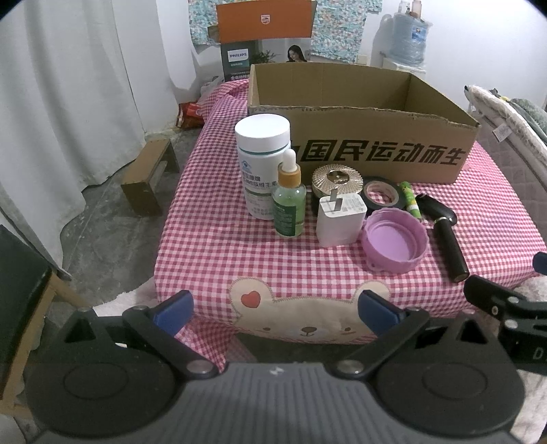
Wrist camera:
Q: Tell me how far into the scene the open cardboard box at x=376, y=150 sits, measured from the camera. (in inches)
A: around 11.1 in
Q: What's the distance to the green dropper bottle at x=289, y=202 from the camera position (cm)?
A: around 23.5 cm
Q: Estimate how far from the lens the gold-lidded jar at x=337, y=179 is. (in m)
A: around 0.264 m
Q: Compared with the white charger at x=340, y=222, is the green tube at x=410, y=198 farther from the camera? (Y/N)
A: Y
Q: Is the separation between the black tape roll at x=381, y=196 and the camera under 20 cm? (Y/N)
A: N
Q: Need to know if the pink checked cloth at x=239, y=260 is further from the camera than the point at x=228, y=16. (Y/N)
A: N
